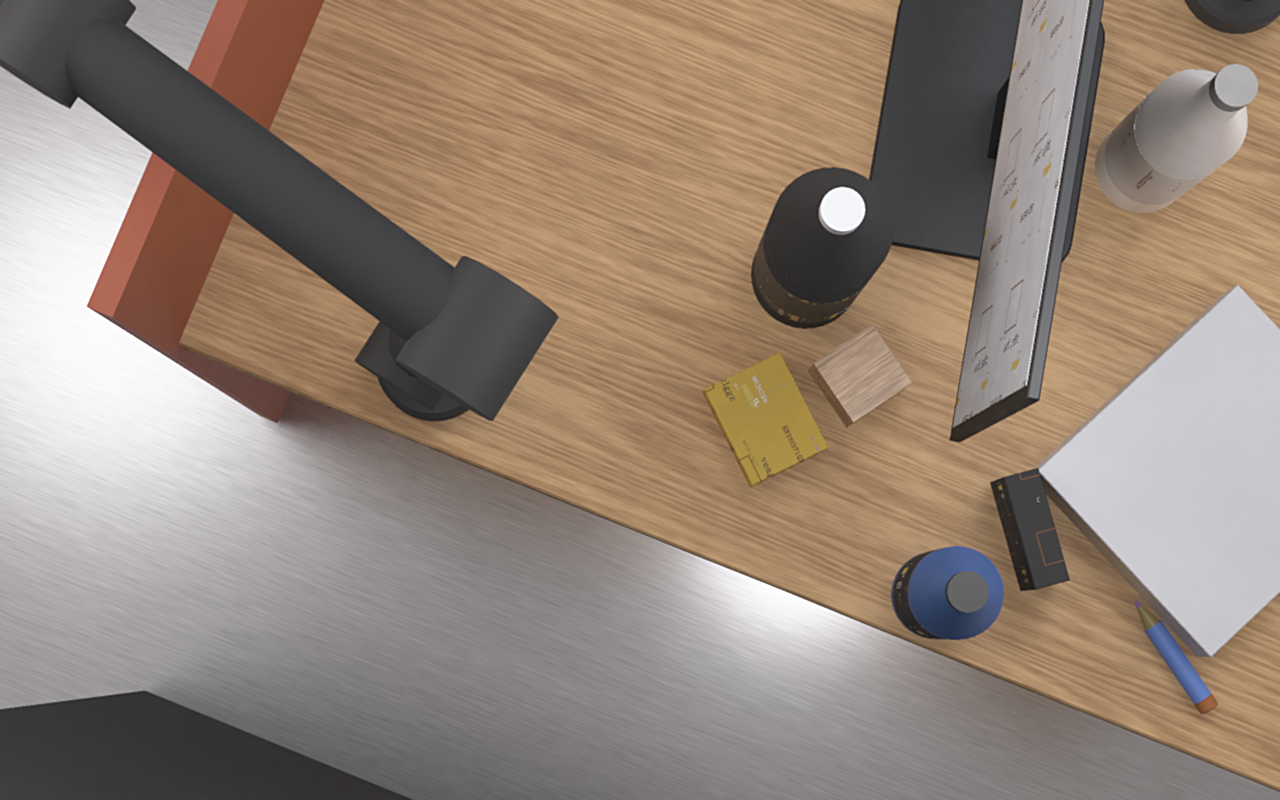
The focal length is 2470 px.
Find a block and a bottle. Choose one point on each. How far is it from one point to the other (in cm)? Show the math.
Block: at (859, 376), depth ≈ 192.8 cm
Bottle: at (821, 247), depth ≈ 171.9 cm
Difference across the image ≈ 9.9 cm
Depth difference = 192.8 - 171.9 = 20.9 cm
Straight-line distance = sqrt(difference across the image^2 + depth difference^2) = sqrt(9.9^2 + 20.9^2) = 23.1 cm
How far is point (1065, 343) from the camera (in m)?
1.99
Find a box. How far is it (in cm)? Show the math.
Location: (1029, 530)
Edge pixels: (1013, 474), (1045, 586)
Span in pixels = sqrt((1045 - 1013)^2 + (586 - 474)^2) = 116 px
True span ≈ 9.0 cm
Depth = focal length * true span / span in pixels = 2470 * 9.0 / 116 = 191.6 cm
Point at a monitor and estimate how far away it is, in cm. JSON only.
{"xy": [956, 165], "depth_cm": 199.2}
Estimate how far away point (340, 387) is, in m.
1.98
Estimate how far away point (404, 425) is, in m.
1.98
